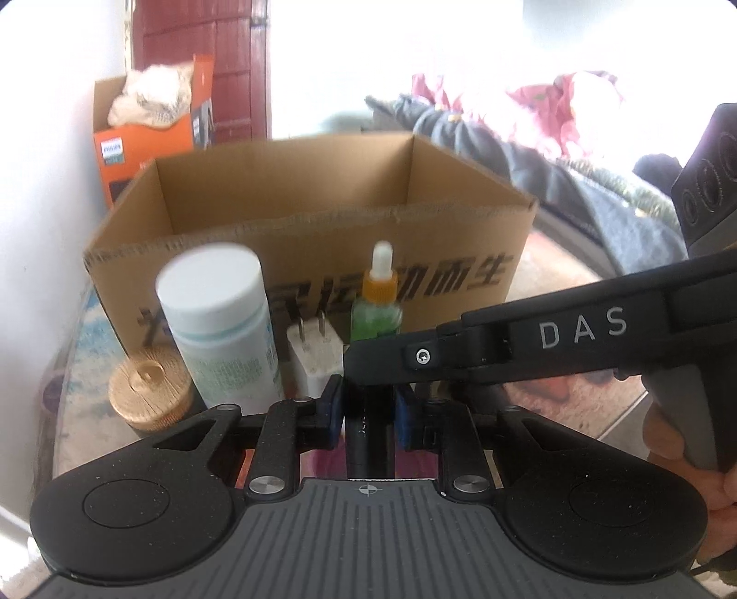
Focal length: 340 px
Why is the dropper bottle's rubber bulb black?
The rubber bulb on the dropper bottle is actually white, not black.
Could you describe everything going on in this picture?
A black gripper reaches over a colourful printed surface holding several small items, including a white-lidded container, a gold-lidded jar and a dropper bottle. An open cardboard box sits behind them, and a hand is visible at the right. Farther back are an orange box, a dark red door and some pink fabric.
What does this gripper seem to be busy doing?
It seems to be handling a dark upright object among small items, perhaps to move it into the open cardboard box.
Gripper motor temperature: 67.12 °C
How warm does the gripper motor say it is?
67.12 °C
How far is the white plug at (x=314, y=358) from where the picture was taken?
18.3 centimetres
